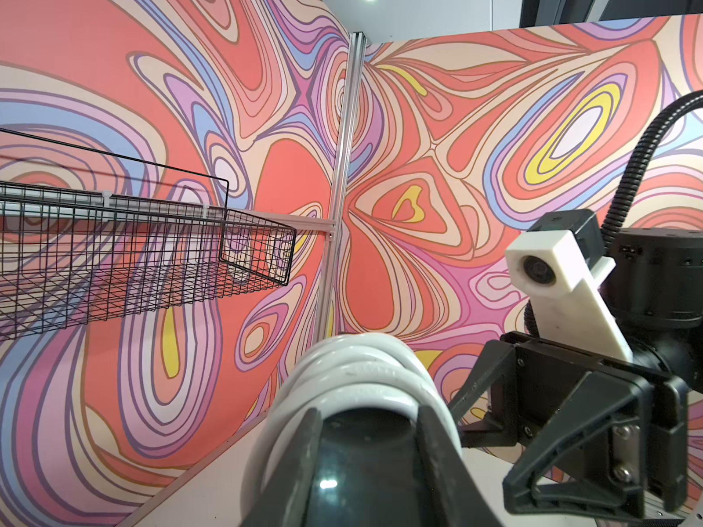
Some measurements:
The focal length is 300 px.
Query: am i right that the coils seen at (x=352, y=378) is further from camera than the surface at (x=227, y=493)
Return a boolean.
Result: False
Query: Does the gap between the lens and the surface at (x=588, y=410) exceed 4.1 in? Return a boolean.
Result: True
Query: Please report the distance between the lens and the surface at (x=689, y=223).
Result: 56 cm.
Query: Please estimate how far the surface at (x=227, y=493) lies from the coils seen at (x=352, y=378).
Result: 59 cm.
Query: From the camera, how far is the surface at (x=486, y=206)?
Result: 71 cm.
